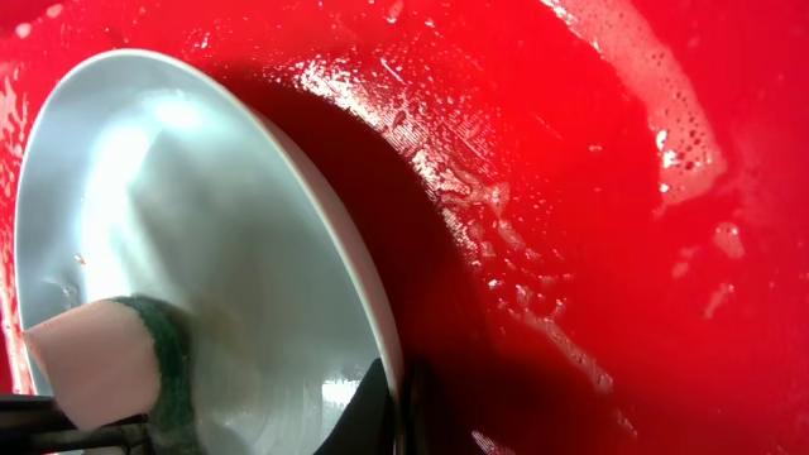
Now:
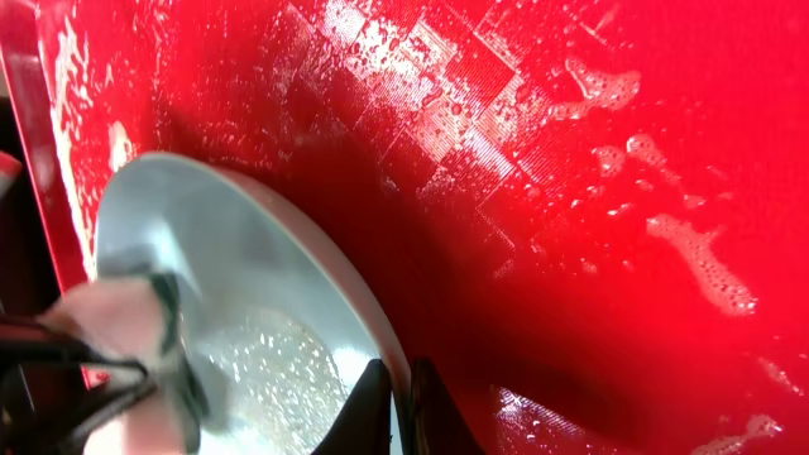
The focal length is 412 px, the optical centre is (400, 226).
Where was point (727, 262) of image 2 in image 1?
[575, 331]
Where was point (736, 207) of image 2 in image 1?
[577, 286]
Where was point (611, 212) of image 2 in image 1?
[488, 287]
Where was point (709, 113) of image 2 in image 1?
[552, 210]
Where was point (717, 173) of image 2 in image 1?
[561, 258]
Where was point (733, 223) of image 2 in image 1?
[576, 299]
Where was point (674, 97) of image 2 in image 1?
[527, 196]
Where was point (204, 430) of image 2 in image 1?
out of view
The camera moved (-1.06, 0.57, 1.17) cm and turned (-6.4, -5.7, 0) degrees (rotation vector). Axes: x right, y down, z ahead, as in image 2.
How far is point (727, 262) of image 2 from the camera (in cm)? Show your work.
In image 1: (575, 331)
Lens distortion: small
Corrected for the turn = (575, 331) rotated by (6.4, 5.7, 0) degrees = (621, 287)
Parallax in x = 621 - 727 = -106 px
Pixels from centre = 621 - 400 = 221 px
Depth = (focal length × move right - pixels from centre × move ahead) / parallax = (412 × (-1.06) - 221 × 1.17) / (-106) = (-436.72 - 258.57) / (-106) = -695.29 / (-106) = 6.6 cm
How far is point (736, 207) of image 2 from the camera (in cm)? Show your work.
In image 1: (577, 286)
Lens distortion: small
Corrected for the turn = (577, 286) rotated by (6.4, 5.7, 0) degrees = (626, 241)
Parallax in x = 626 - 736 = -110 px
Pixels from centre = 626 - 400 = 226 px
Depth = (focal length × move right - pixels from centre × move ahead) / parallax = (412 × (-1.06) - 226 × 1.17) / (-110) = (-436.72 - 264.42) / (-110) = -701.14 / (-110) = 6.4 cm
